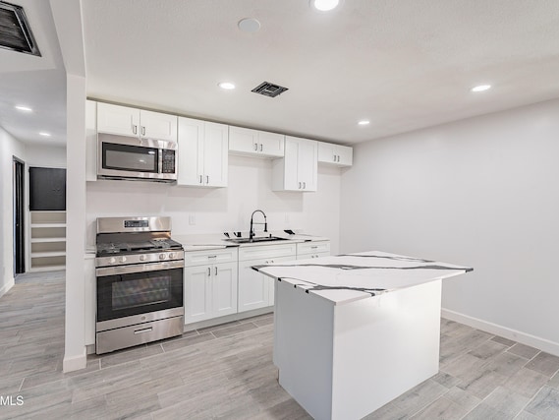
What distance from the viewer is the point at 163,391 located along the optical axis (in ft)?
6.83

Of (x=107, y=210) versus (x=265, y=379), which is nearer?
(x=265, y=379)

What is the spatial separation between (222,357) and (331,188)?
131 inches

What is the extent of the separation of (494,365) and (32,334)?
446cm

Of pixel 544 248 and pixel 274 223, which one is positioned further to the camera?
pixel 274 223

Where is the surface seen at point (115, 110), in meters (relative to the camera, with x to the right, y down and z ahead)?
(-1.65, -1.00, 2.82)

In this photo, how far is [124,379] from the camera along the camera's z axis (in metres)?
2.21

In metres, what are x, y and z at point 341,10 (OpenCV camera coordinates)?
(0.33, -1.06, 1.55)

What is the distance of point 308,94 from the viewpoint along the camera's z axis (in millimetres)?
2747

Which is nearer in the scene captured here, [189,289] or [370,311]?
[370,311]

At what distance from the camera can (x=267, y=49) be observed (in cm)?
194

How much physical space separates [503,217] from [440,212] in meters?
0.65

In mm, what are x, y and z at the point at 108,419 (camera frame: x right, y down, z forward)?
(-1093, 1336, 1790)

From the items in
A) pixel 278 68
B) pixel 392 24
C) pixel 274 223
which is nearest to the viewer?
pixel 392 24

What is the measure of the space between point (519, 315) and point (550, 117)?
199 centimetres

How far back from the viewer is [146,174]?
293cm

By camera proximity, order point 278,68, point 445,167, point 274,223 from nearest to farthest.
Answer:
1. point 278,68
2. point 445,167
3. point 274,223

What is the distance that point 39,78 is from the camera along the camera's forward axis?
245 centimetres

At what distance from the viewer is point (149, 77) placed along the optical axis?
2.35m

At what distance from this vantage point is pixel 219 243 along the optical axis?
327cm

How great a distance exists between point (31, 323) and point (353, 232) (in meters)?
4.51

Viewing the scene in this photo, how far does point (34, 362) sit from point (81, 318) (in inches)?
25.3

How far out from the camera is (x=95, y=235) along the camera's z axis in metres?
3.05
